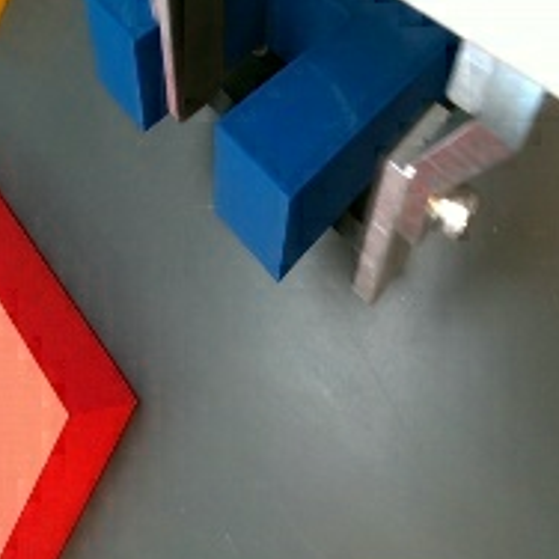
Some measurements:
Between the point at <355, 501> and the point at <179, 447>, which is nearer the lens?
point at <355, 501>
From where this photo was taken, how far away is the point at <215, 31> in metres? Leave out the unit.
0.161
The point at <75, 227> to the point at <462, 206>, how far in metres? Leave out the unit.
0.235
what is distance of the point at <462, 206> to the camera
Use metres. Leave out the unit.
0.107
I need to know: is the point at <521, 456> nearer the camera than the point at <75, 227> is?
Yes.
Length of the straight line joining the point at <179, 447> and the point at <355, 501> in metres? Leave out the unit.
0.091
